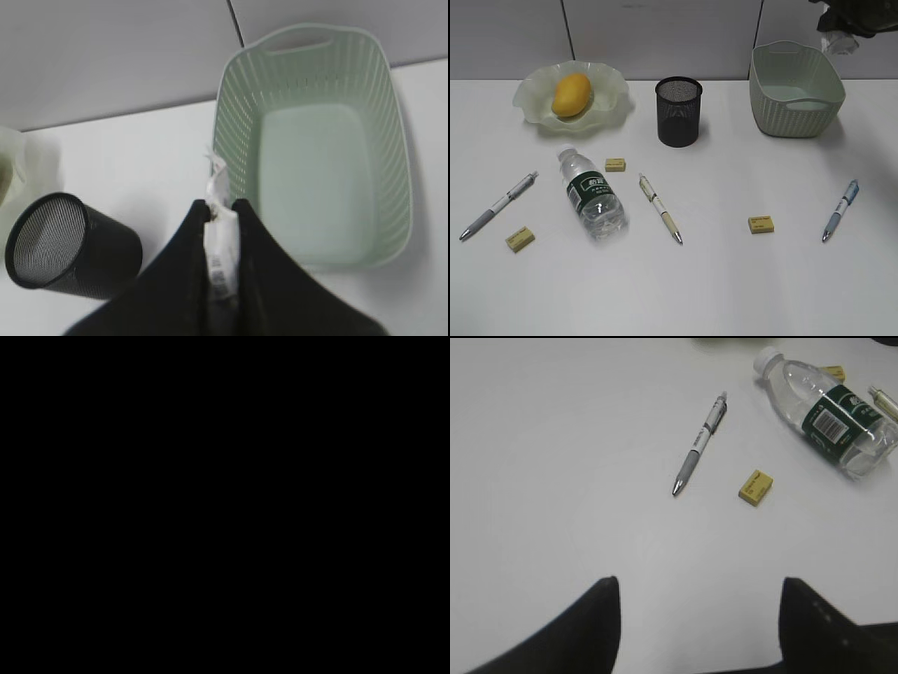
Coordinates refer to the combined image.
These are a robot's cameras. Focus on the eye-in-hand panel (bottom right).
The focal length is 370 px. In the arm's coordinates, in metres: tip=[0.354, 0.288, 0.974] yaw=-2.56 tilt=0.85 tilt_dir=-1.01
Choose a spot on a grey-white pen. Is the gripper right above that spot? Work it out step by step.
Grey-white pen: pixel (701, 442)
Where the gripper would land: (685, 660)
Error right in the picture ~ 0.013 m
Error up in the picture ~ 0.214 m
Picture right, in the arm's axes = (cos(yaw), sin(yaw)) = (cos(-2.56), sin(-2.56)) = (-0.836, -0.549)
Picture up, in the arm's axes = (-sin(yaw), cos(yaw)) = (0.549, -0.836)
Move = error right * picture right + error up * picture up = 0.013 * (-0.836, -0.549) + 0.214 * (0.549, -0.836) = (0.107, -0.186) m
New position = tip + move = (0.354, 0.288) + (0.107, -0.186) = (0.461, 0.102) m
Distance to move = sqrt(0.107**2 + (-0.186)**2) = 0.215 m
Lined up (within 0.02 m)? 0.215 >= 0.02, so no
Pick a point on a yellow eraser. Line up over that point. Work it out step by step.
Yellow eraser: pixel (756, 487)
Where the gripper would land: (685, 660)
Error right in the picture ~ 0.067 m
Error up in the picture ~ 0.159 m
Picture right, in the arm's axes = (cos(yaw), sin(yaw)) = (cos(-2.56), sin(-2.56)) = (-0.836, -0.549)
Picture up, in the arm's axes = (-sin(yaw), cos(yaw)) = (0.549, -0.836)
Move = error right * picture right + error up * picture up = 0.067 * (-0.836, -0.549) + 0.159 * (0.549, -0.836) = (0.031, -0.170) m
New position = tip + move = (0.354, 0.288) + (0.031, -0.170) = (0.385, 0.118) m
Distance to move = sqrt(0.031**2 + (-0.170)**2) = 0.173 m
Lined up before the move (within 0.02 m)? 0.173 >= 0.02, so no
